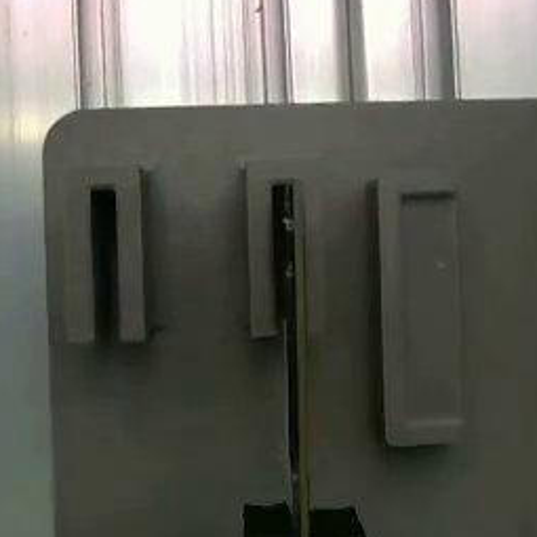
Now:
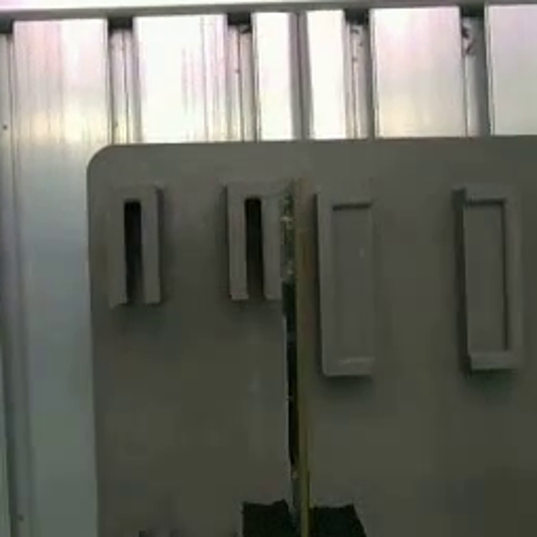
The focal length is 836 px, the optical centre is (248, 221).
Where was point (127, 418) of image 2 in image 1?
[100, 505]
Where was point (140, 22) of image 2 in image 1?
out of view
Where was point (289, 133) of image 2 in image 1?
[333, 96]
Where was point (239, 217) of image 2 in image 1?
[262, 214]
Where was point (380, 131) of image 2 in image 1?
[459, 94]
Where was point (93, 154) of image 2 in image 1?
[52, 124]
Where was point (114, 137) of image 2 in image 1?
[85, 102]
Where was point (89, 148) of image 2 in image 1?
[48, 116]
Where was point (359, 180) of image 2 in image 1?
[436, 160]
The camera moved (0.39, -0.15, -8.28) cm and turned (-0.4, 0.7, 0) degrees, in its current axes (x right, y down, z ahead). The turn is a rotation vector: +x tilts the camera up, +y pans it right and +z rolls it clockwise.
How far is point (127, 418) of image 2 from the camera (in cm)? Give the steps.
Match in image 1: (100, 505)
Lens distortion: small
Without the rotation = (100, 505) rotated by (0.4, -0.7, 0) degrees = (90, 499)
Parallax in y = 499 - 418 = 81 px
Pixels from centre = 499 - 221 = 278 px
Depth = (focal length * move down - pixels from centre * move ahead) / parallax = (836 * (-0.15) - 278 * (-8.28)) / 81 = (-125.4 - (-2301.84)) / 81 = 2176.44 / 81 = 26.9 cm
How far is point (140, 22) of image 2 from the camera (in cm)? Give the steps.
Match in image 1: out of view, so can't triangulate
Depth ~ 27.6 cm
